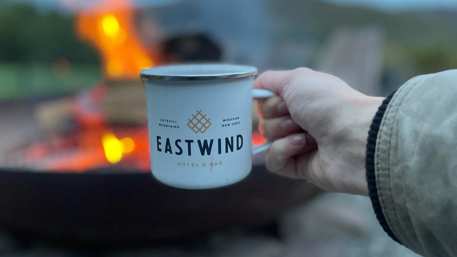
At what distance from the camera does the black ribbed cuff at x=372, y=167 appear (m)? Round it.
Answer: The depth is 0.37 m.
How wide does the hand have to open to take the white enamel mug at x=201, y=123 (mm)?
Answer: roughly 88 mm
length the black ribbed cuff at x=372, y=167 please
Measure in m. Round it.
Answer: That's around 0.09 m.
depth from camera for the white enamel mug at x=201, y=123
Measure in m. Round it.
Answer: 0.39 m.
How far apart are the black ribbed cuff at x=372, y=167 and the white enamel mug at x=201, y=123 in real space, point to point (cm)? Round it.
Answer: Just about 12 cm.
